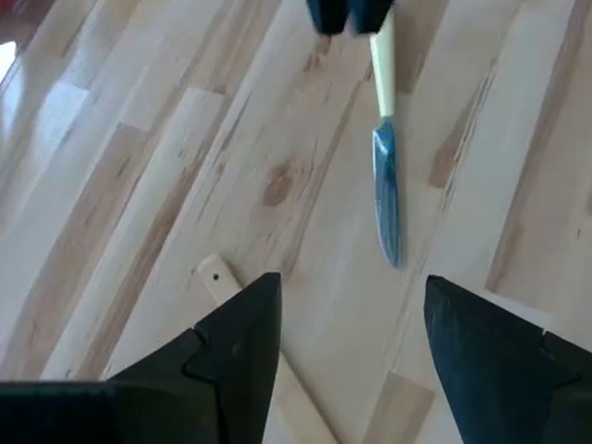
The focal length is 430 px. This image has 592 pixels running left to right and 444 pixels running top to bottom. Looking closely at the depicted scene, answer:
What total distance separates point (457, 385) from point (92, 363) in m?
0.298

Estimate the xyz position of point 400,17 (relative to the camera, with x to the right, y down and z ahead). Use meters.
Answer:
(0.084, -0.163, 0.339)

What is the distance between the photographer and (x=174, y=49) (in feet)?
1.229

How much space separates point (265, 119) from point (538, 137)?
199 mm

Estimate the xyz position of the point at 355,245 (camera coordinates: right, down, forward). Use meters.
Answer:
(0.042, 0.017, 0.296)

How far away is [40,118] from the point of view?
0.383 m

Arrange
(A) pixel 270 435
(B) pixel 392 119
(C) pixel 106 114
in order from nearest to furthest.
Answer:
(A) pixel 270 435 < (B) pixel 392 119 < (C) pixel 106 114

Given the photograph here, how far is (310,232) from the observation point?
306mm

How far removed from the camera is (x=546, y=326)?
0.259 metres

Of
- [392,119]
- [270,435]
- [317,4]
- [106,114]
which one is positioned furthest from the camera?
[106,114]

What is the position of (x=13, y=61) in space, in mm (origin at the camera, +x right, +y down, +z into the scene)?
(-264, -150, 408)

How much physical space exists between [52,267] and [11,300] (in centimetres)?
4.1

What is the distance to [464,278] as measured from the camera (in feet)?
0.907

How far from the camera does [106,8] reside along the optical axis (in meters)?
0.403

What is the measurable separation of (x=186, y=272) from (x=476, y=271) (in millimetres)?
202

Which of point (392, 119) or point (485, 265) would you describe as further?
point (392, 119)

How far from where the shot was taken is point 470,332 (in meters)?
0.077

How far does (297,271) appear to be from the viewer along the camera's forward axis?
30.0cm

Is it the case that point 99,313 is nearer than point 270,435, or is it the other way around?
point 270,435

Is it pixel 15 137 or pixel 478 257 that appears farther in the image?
pixel 15 137

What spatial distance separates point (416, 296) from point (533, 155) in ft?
0.416

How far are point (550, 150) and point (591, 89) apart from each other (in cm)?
5.6

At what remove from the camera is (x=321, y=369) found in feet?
0.917
